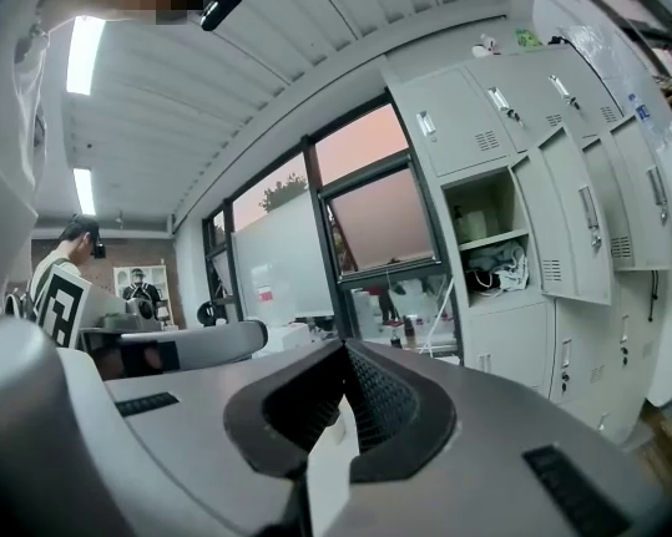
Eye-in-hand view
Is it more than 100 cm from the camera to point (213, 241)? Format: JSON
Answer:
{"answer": true}
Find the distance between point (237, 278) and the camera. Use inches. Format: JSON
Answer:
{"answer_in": 99.2}
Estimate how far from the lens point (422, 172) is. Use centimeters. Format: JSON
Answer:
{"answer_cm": 113.1}
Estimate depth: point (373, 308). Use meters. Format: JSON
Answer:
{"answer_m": 1.644}
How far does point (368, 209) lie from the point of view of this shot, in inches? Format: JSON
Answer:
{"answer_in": 58.4}
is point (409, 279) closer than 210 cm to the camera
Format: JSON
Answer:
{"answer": true}
